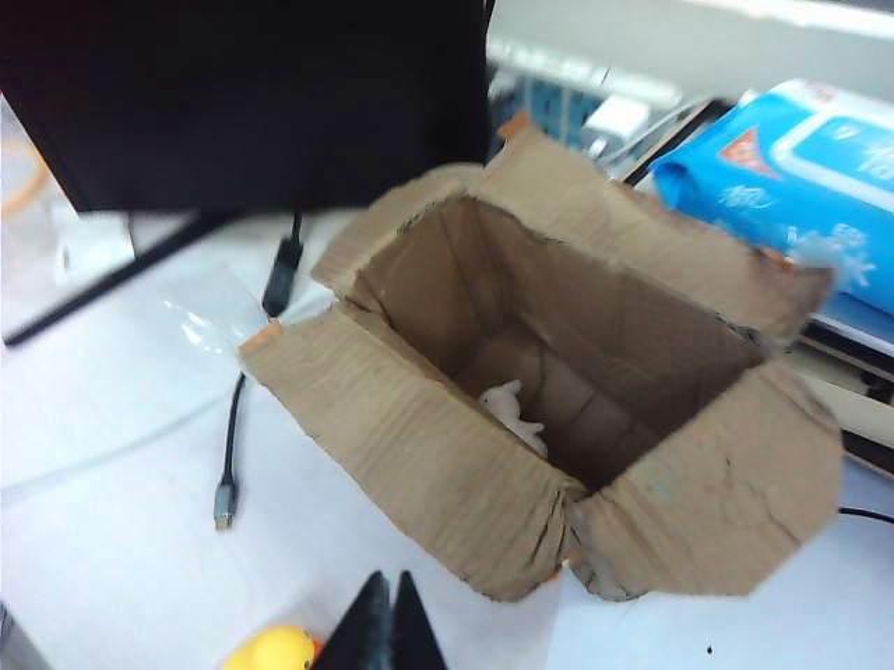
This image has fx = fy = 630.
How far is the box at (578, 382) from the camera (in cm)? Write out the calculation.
Actual size ≈ 20.4 cm
Endpoints: (433, 554), (712, 227)
Size in pixels = √((712 − 433)² + (554 − 227)²) = 430 px
Depth = focal length × actual size / size in pixels = 630 × 20.4 / 430 = 29.9 cm
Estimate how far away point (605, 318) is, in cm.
34.1
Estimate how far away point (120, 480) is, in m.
0.425
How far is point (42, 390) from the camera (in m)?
0.484
